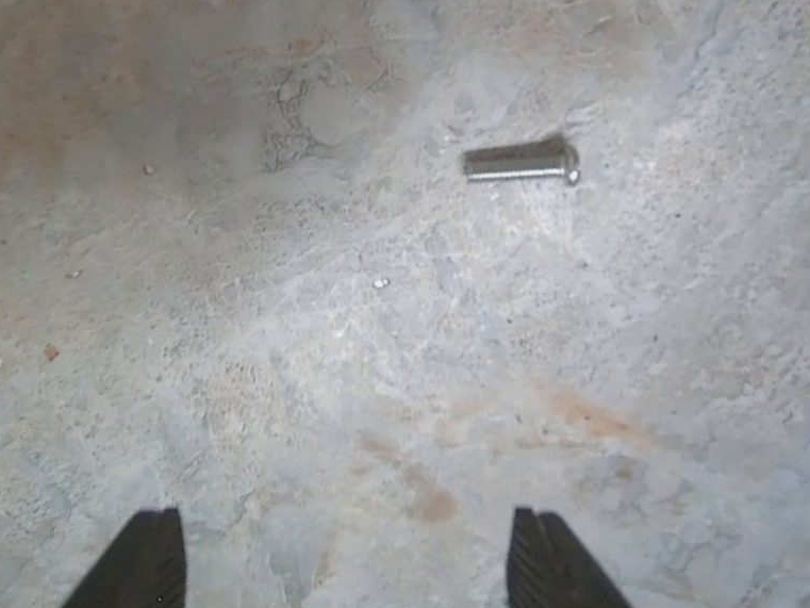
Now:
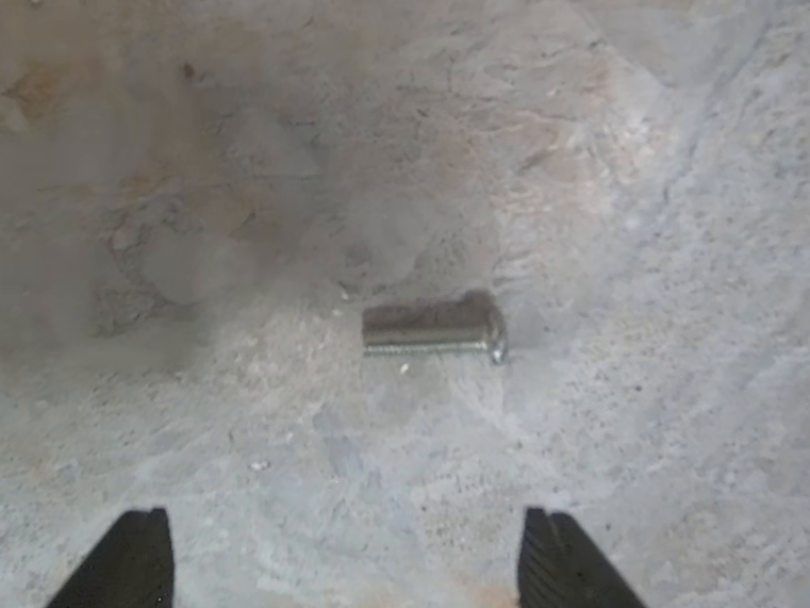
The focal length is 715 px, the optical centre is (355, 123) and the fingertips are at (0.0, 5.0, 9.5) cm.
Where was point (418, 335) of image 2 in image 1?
[508, 171]
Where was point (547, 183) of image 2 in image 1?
[608, 45]
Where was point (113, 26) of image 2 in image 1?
out of view
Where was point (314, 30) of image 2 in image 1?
out of view
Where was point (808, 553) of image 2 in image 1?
out of view
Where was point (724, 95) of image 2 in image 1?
out of view
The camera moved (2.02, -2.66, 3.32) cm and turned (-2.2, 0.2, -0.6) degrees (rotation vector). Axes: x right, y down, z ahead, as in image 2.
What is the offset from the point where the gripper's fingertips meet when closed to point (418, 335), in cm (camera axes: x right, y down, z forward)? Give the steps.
Same point in image 1: (508, 171)
Lens distortion: small
With the camera's turn undone = (508, 171) rotated by (2.2, -0.2, 0.6) degrees = (505, 145)
Disparity in y = 145 - 335 = -190 px
Pixels from centre = 145 - 123 = 22 px
Depth = (focal length * move down - pixels from centre * move ahead) / disparity = (715 * (-2.66) - 22 * 3.32) / (-190) = (-1901.9 - 73.04) / (-190) = -1974.94 / (-190) = 10.4 cm
Right of the camera ≈ 0.9 cm
Down from the camera ≈ 2.9 cm
From the fingertips = (right, down, depth) - fingertips = (0.9, 2.9, 10.4) - (0.0, 5.0, 9.5) = (0.9, -2.1, 0.9) cm
Between the fingers? no
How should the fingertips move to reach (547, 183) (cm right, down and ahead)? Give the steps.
Same point in image 1: (608, 45)
Lens distortion: small
With the camera's turn undone = (608, 45) rotated by (2.2, -0.2, 0.6) degrees = (607, 20)
Disparity in y = 20 - 183 = -163 px
Pixels from centre = 20 - 123 = -103 px
Depth = (focal length * move down - pixels from centre * move ahead) / disparity = (715 * (-2.66) - (-103) * 3.32) / (-163) = (-1901.9 - (-341.96)) / (-163) = -1559.94 / (-163) = 9.6 cm
Right of the camera = (x - centre x) * depth / focal length = (547 - 355) * 9.6 / 715 = 2.6 cm
Down from the camera = (y - centre y) * depth / focal length = (183 - 123) * 9.6 / 715 = 0.8 cm
From the fingertips = (right, down, depth) - fingertips = (2.6, 0.8, 9.6) - (0.0, 5.0, 9.5) = (2.6, -4.2, 0.1) cm
Between the fingers? no
